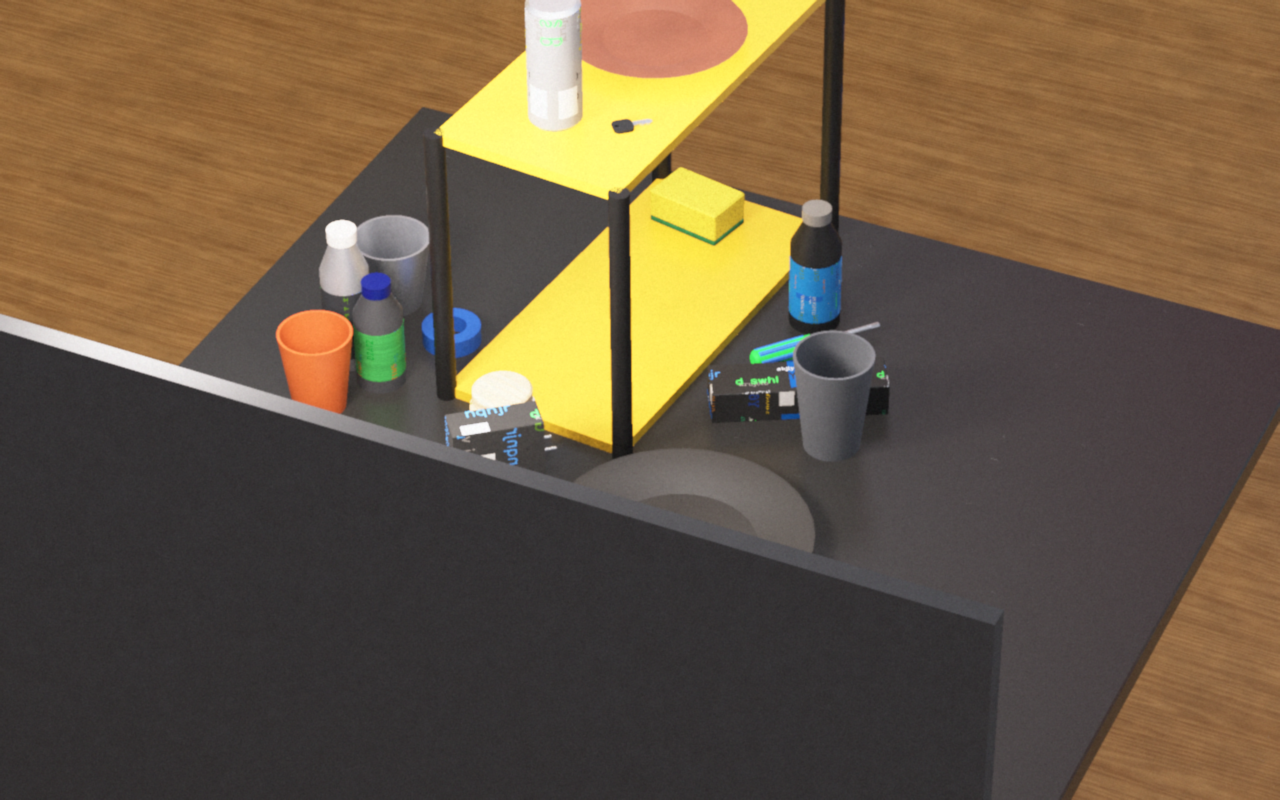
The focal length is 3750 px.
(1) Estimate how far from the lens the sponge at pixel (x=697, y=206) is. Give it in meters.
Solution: That's 3.98 m.
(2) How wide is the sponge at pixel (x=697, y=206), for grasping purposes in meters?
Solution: About 0.06 m across.
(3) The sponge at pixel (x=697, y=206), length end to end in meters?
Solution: It measures roughly 0.10 m.
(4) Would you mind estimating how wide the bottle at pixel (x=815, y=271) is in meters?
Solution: 0.05 m wide.
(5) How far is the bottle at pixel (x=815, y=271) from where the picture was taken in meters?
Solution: Looks like 3.83 m.
